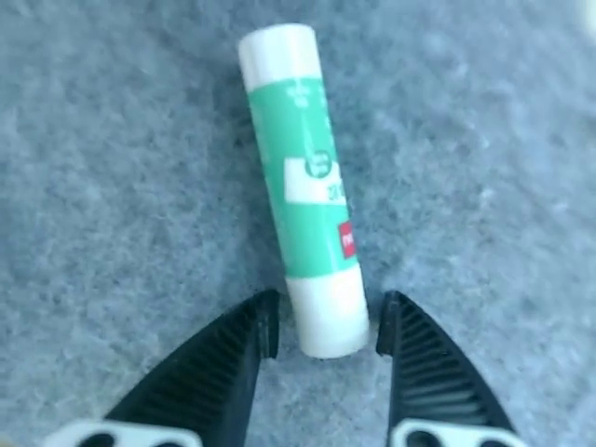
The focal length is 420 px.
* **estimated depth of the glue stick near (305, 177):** 10.5 cm
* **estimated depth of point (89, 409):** 13.3 cm
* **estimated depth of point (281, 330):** 12.8 cm
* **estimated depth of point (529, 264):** 12.0 cm
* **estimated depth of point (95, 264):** 12.7 cm
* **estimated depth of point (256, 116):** 10.8 cm
